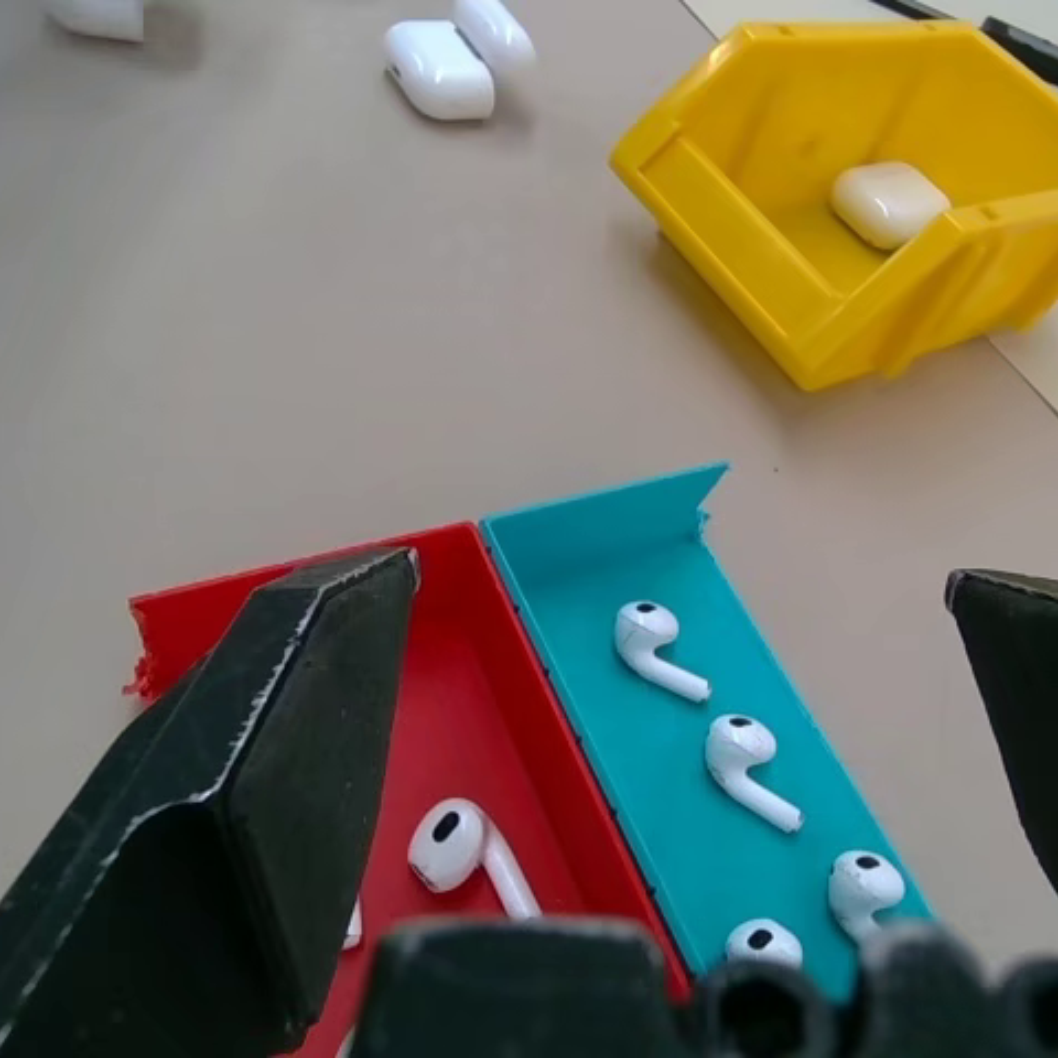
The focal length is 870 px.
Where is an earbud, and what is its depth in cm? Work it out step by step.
Position in the image: (649, 627)
Edges: (630, 603), (677, 693)
Apparent size = √((677 − 630)² + (693 − 603)²) = 102 px
True size ≈ 2.5 cm
Distance from the camera = focal length × true size ÷ apparent size = 870 × 2.5 ÷ 102 = 21.3 cm
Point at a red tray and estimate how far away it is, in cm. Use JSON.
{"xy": [483, 732], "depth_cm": 19.6}
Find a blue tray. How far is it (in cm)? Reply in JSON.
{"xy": [580, 556], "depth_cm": 22.6}
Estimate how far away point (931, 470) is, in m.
0.300
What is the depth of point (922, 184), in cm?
37.4
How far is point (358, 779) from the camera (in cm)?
7.9
